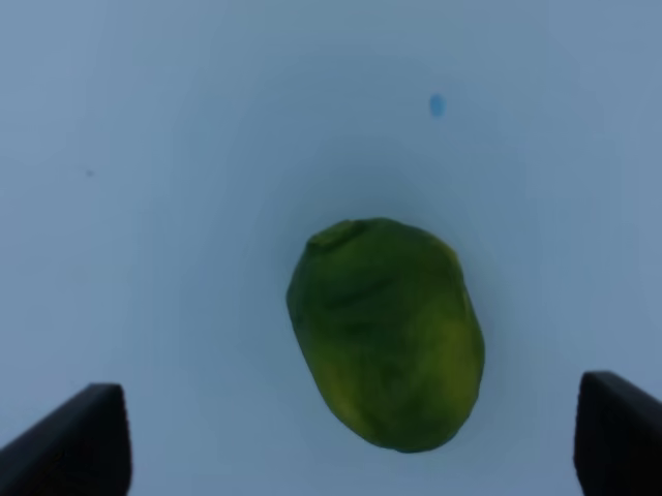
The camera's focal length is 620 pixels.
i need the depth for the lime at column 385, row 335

19.9 centimeters

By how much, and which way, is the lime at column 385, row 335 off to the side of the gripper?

1.3 centimeters right

